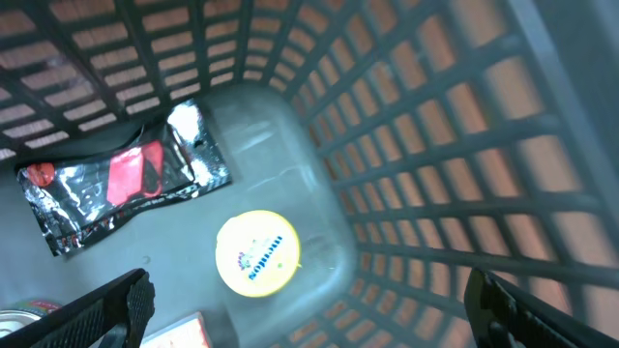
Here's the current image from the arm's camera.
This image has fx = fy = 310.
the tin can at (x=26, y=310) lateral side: Left
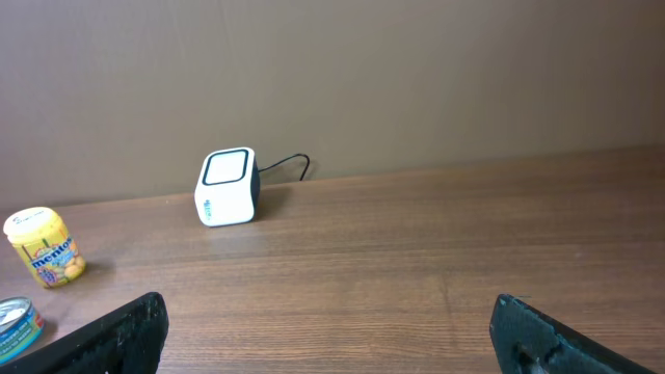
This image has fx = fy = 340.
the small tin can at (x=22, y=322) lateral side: Left
